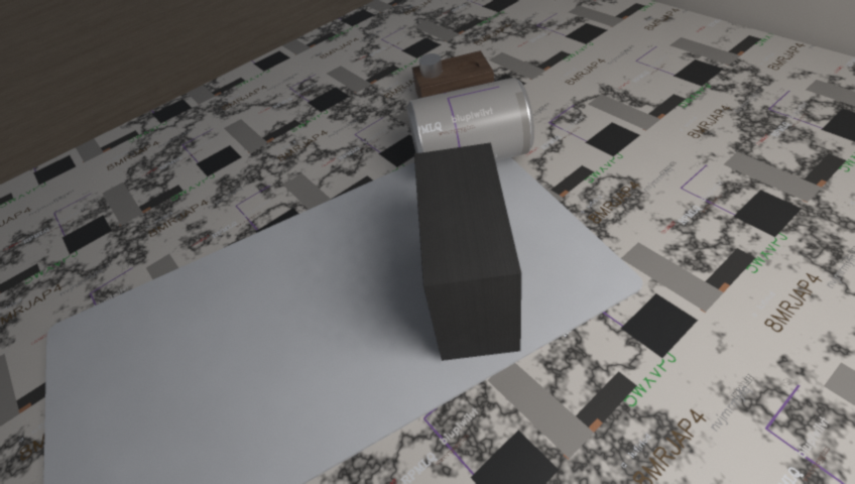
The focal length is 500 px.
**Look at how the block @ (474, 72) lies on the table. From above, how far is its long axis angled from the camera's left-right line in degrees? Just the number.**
13

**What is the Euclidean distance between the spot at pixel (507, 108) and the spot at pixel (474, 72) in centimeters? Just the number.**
13.4

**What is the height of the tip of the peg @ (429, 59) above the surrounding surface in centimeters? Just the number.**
1.6

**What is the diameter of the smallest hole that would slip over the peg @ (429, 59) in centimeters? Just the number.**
2.5

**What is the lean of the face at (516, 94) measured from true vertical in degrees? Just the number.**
70

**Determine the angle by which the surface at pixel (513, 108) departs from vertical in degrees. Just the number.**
50

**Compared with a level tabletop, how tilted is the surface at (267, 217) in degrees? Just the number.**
0

